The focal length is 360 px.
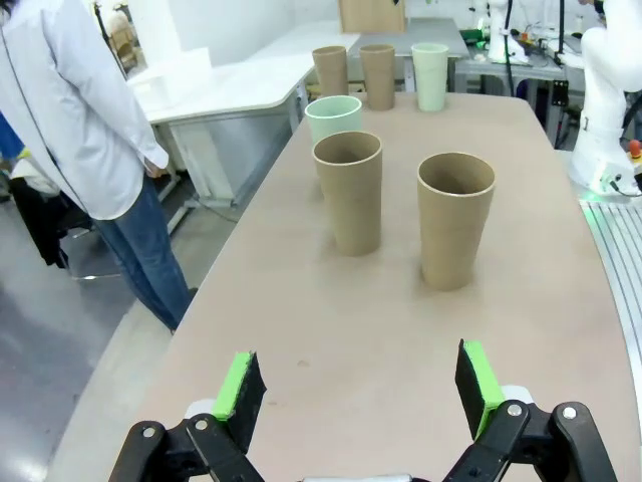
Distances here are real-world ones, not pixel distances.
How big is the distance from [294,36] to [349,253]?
2242mm

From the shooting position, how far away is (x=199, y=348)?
1.472 feet

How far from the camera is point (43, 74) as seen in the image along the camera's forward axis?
0.634m

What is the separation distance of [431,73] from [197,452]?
875 mm

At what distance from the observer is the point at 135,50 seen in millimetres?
2129

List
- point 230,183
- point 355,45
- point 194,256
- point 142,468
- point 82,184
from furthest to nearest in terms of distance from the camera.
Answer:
point 230,183 → point 194,256 → point 355,45 → point 82,184 → point 142,468

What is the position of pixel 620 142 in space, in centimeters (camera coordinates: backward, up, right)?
(-66.8, 26.8, 76.0)

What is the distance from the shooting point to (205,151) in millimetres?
2122

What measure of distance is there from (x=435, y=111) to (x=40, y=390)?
2172 millimetres

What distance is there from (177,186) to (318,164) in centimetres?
254.5

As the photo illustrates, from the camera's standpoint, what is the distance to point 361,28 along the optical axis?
1958 millimetres

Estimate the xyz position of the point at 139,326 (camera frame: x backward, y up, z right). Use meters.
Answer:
(-1.667, -0.401, -0.917)

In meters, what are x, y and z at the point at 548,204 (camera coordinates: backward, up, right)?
(-0.539, 0.075, 0.391)

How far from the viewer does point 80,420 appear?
4.244 ft

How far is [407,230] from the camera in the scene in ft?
1.798

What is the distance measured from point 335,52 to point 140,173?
685mm

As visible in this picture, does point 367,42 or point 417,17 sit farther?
point 417,17

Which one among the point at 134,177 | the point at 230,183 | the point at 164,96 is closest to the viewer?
the point at 134,177

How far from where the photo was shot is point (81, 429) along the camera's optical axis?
49.45 inches

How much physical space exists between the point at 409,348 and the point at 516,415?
33.8 cm

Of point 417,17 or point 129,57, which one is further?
point 417,17

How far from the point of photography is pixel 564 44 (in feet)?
5.322

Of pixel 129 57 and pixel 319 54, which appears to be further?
pixel 129 57
